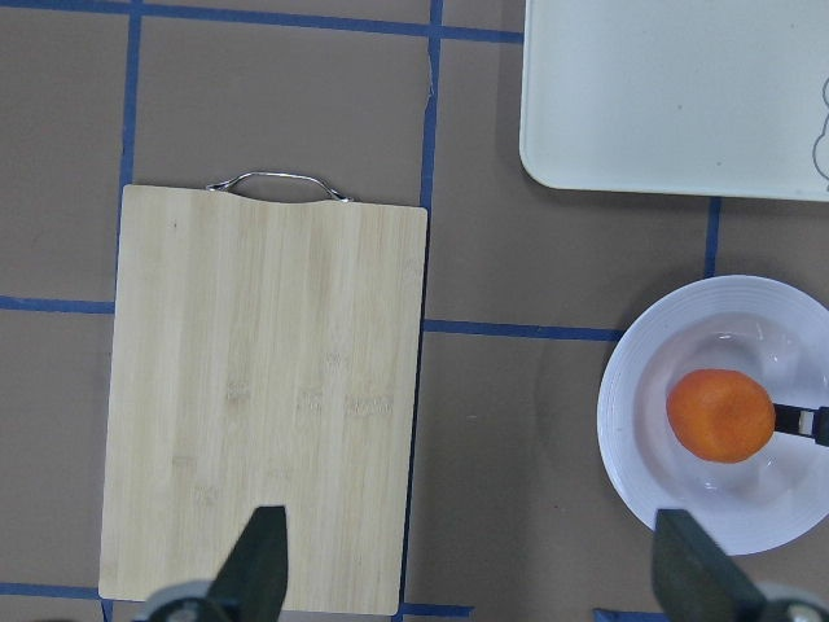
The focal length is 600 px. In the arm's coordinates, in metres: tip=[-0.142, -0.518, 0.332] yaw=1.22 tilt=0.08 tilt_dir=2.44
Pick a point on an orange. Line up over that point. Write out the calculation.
Orange: at (720, 414)
Where the gripper would land: (422, 367)
Error right in the picture ≈ 0.218 m
Error up in the picture ≈ -0.029 m
Picture right, in the arm's axes = (cos(yaw), sin(yaw)) = (cos(1.22), sin(1.22)) = (0.344, 0.939)
Picture up, in the arm's axes = (-sin(yaw), cos(yaw)) = (-0.939, 0.344)
Move = error right · picture right + error up · picture up = 0.218 · (0.344, 0.939) + (-0.029) · (-0.939, 0.344) = (0.102, 0.195) m
New position = tip + move = (-0.142, -0.518) + (0.102, 0.195) = (-0.040, -0.323) m
Length of the move = √(0.102² + 0.195²) = 0.220 m
Lined up to begin with (within 0.02 m)? 0.220 ≥ 0.02, so no
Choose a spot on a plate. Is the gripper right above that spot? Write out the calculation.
Plate: at (755, 327)
Where the gripper would land: (422, 367)
Error right in the picture ≈ 0.274 m
Error up in the picture ≈ 0.032 m
Picture right, in the arm's axes = (cos(yaw), sin(yaw)) = (cos(1.22), sin(1.22)) = (0.344, 0.939)
Picture up, in the arm's axes = (-sin(yaw), cos(yaw)) = (-0.939, 0.344)
Move = error right · picture right + error up · picture up = 0.274 · (0.344, 0.939) + 0.032 · (-0.939, 0.344) = (0.064, 0.268) m
New position = tip + move = (-0.142, -0.518) + (0.064, 0.268) = (-0.078, -0.250) m
Length of the move = √(0.064² + 0.268²) = 0.276 m
Lined up (within 0.02 m)? 0.276 ≥ 0.02, so no
